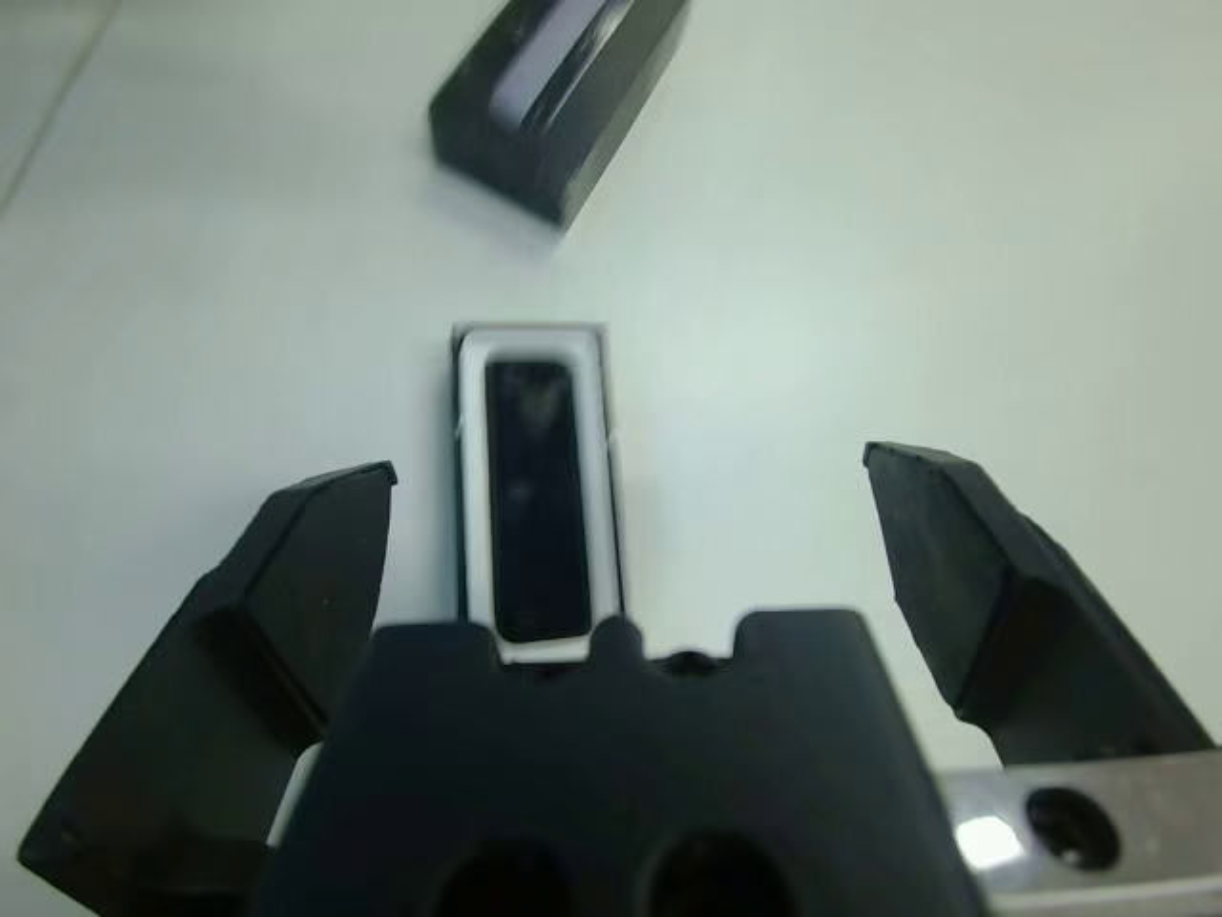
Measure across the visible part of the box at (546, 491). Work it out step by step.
Actual span ≈ 4.7 cm
Endpoints: (457, 494), (614, 489)
Span in pixels = √((614 - 457)² + (494 - 489)²) = 157 px
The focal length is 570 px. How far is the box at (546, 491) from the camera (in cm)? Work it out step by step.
Distance = focal length · actual span / span in pixels = 570 · 4.7 / 157 = 17.1 cm
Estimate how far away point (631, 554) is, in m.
0.195
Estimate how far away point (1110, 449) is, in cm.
25.0
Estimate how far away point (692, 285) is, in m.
0.223
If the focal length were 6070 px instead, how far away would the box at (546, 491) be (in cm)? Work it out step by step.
Distance = focal length · actual span / span in pixels = 6070 · 4.7 / 157 = 181.7 cm
